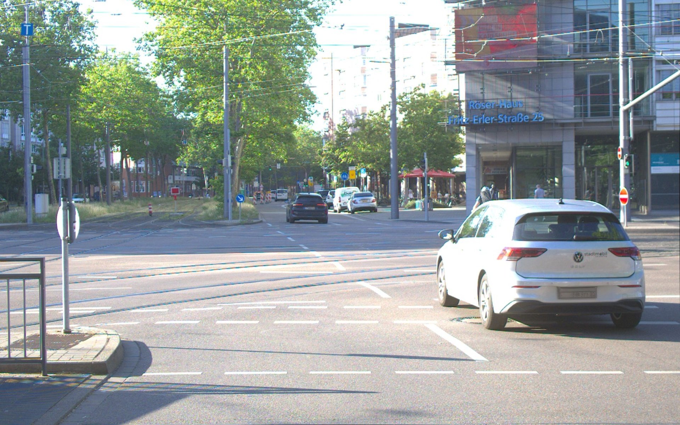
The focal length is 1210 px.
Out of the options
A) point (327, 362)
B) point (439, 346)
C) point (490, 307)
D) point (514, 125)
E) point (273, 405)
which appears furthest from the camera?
point (514, 125)

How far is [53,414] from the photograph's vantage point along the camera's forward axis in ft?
27.5

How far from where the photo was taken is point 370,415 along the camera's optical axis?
8429mm

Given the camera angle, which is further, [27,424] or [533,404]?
[533,404]

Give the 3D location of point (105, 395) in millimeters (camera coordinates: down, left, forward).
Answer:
(1422, 1780, 9286)

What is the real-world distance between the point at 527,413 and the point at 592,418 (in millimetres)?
463

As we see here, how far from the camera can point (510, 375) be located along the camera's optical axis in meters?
10.3

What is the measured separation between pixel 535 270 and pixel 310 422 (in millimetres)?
4957

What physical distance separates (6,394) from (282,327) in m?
5.01

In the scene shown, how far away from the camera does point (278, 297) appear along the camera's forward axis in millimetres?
17983

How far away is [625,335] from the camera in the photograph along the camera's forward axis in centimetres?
1293

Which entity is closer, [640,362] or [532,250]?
[640,362]

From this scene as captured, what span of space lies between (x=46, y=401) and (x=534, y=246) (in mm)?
5782

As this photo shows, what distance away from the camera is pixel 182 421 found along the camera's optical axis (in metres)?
8.15

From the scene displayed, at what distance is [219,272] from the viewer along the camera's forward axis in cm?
2363

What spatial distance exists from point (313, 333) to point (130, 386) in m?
3.75

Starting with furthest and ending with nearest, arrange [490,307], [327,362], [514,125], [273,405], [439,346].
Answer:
[514,125] → [490,307] → [439,346] → [327,362] → [273,405]

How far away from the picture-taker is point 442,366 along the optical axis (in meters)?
10.8

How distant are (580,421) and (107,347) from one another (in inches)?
187

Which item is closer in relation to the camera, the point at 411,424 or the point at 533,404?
the point at 411,424

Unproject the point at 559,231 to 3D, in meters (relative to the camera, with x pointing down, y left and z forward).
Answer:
(0.24, -2.31, 12.67)

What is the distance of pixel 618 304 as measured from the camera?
12473 mm

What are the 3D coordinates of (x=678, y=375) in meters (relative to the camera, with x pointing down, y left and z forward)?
(1.41, -2.88, 10.26)
